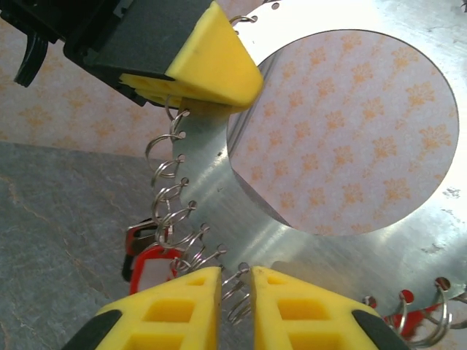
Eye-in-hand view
| the key tag at [151, 271] distance from viewpoint | 6 in |
| lateral correction for the key tag at [151, 271] | Left |
